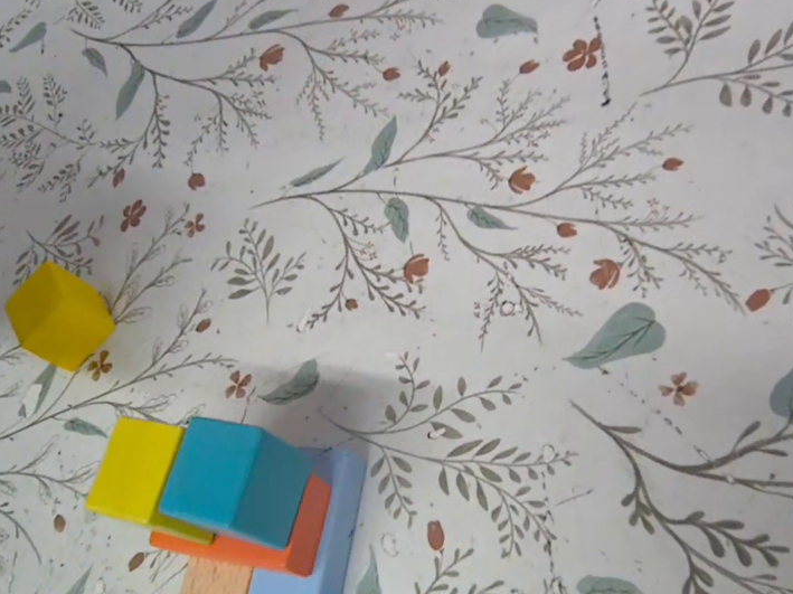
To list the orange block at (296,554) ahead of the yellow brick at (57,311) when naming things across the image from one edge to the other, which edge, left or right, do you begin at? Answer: Right.
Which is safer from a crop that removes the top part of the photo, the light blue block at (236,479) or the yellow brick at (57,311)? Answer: The light blue block.
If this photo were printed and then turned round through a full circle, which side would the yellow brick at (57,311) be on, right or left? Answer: Left.
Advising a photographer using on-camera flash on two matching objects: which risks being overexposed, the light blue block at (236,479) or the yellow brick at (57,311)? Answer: The light blue block.
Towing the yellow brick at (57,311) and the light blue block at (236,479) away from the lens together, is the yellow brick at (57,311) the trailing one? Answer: No.
